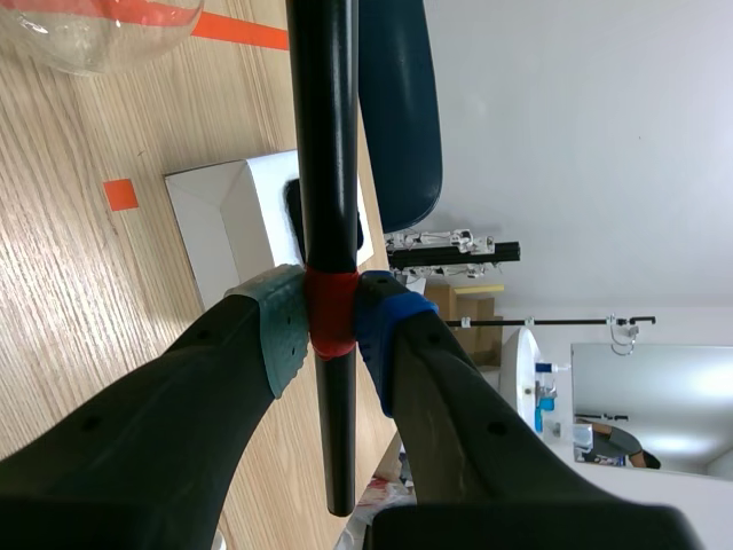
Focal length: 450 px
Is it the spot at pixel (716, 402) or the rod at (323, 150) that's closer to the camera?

The nearer one is the rod at (323, 150).

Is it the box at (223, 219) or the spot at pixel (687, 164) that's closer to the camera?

The nearer one is the box at (223, 219).

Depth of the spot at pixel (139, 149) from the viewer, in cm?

Maybe 29.9 cm.

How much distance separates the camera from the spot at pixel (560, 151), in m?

Maybe 1.590 m.

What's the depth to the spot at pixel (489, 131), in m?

Its depth is about 1.608 m.

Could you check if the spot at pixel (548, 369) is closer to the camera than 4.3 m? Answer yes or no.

yes

